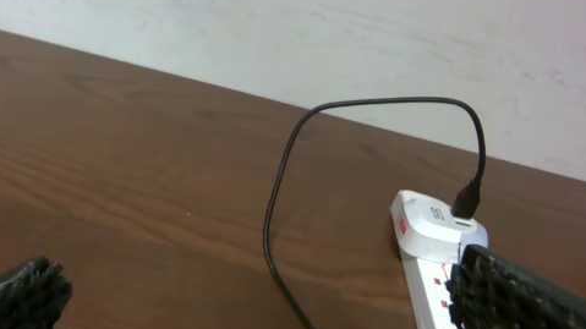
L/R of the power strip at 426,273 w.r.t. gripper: right
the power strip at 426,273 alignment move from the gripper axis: 14.6 cm to the right / 16.1 cm down
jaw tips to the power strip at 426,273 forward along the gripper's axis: 18.0 cm
